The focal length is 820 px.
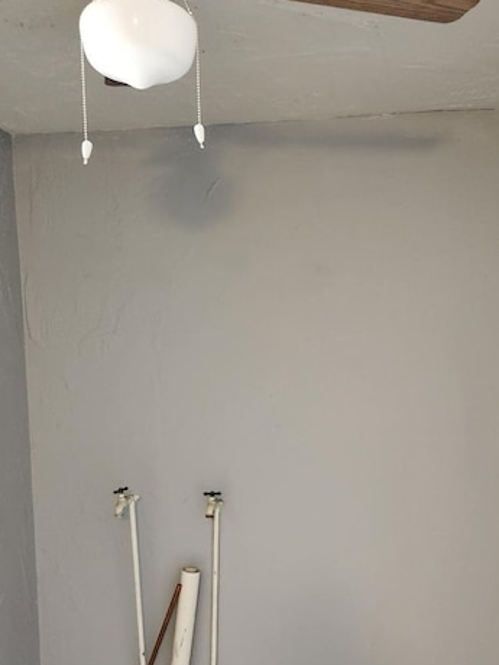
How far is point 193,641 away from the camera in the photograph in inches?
86.5

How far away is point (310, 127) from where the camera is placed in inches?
85.8

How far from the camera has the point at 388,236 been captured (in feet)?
6.98

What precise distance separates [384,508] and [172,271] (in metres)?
0.84

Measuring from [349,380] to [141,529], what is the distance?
0.71m

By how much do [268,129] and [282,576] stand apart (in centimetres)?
118

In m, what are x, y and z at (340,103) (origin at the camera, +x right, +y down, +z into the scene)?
(0.22, -0.54, 2.04)

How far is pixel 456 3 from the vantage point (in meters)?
1.08

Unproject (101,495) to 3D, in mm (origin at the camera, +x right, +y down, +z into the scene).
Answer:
(-411, 455, 2280)

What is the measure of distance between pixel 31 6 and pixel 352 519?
4.50 feet

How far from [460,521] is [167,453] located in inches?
31.9

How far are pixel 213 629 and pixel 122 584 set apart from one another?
290 millimetres

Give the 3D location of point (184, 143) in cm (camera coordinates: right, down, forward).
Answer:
(-17, -49, 225)

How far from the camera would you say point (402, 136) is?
83.8 inches

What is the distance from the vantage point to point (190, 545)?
2.22 metres

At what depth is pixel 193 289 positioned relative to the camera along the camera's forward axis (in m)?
2.23

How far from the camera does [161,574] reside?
2235mm

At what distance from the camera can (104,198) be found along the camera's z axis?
2.28 meters
